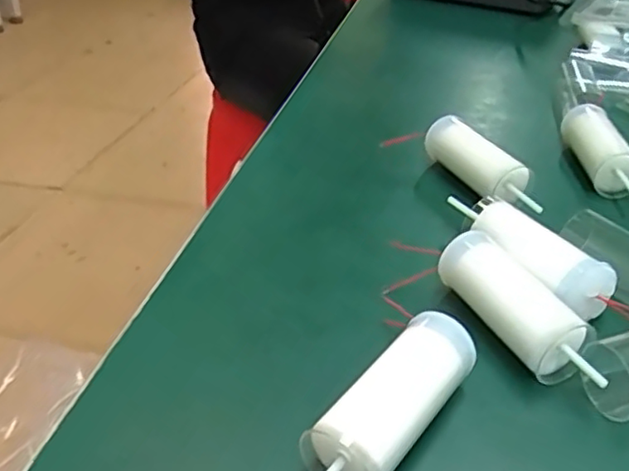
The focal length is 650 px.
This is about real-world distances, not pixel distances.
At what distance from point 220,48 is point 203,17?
0.06 metres

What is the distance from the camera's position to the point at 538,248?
0.681 ft

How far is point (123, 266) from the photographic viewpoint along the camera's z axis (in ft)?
4.83

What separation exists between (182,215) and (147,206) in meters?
0.11

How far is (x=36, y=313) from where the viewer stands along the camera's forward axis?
4.500ft

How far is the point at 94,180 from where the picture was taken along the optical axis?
182.0 centimetres

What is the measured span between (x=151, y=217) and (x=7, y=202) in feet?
1.24

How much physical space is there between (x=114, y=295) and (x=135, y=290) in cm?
5.7

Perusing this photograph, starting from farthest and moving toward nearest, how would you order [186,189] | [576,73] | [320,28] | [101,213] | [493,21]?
[186,189]
[101,213]
[320,28]
[493,21]
[576,73]

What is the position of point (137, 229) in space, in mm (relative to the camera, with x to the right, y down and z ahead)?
(-416, -15, 1569)

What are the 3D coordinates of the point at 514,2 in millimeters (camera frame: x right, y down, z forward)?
(155, -181, 491)

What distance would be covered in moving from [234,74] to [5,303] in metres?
0.73

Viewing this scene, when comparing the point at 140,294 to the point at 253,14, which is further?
the point at 140,294

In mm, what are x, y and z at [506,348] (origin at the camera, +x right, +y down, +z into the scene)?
(57, 33, 190)

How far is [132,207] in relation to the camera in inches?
65.95

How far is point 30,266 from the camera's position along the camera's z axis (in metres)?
1.47

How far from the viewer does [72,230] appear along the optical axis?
1580 mm

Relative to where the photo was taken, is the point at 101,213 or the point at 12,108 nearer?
the point at 101,213

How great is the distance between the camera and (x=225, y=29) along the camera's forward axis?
102.5 cm

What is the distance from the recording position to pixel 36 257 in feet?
4.87

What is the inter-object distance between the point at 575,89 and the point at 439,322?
0.24m

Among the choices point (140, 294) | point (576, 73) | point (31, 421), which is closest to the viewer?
point (576, 73)

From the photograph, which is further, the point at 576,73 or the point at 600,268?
the point at 576,73
